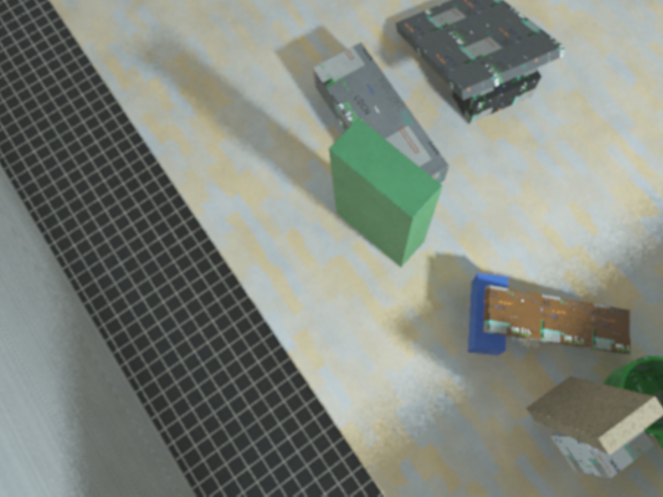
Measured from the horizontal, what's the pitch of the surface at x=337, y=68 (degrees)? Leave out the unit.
0
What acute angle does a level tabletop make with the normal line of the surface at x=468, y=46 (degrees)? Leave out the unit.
64
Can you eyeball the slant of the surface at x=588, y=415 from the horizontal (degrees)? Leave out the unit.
78
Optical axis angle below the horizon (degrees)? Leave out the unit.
75
